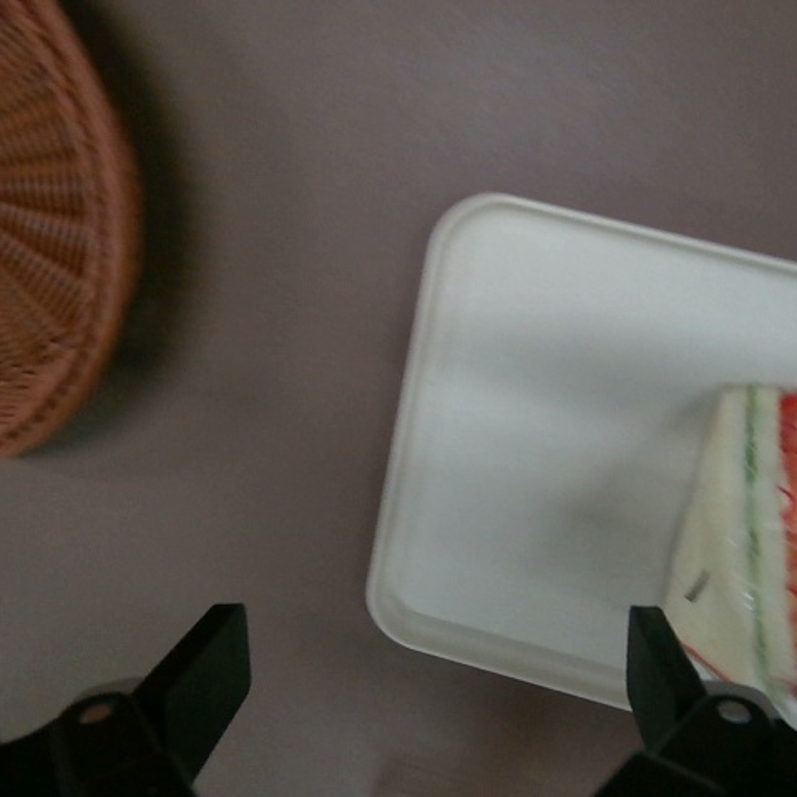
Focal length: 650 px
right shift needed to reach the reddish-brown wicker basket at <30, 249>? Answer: No.
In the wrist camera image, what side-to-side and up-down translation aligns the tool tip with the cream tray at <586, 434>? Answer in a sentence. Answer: That's 2.5 in right and 0.3 in up.
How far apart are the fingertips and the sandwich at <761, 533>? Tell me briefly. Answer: Around 6.9 in to the sandwich at <761, 533>.
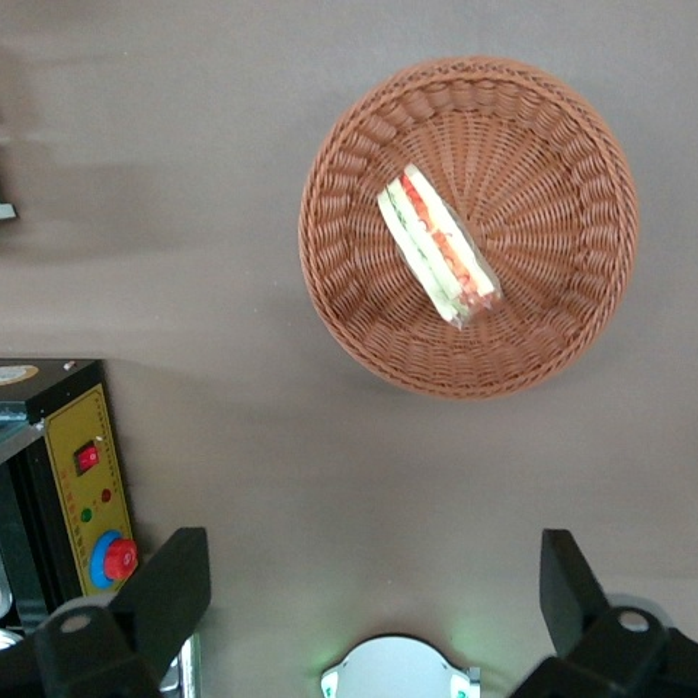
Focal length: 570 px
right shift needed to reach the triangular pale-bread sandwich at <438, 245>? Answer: Yes.
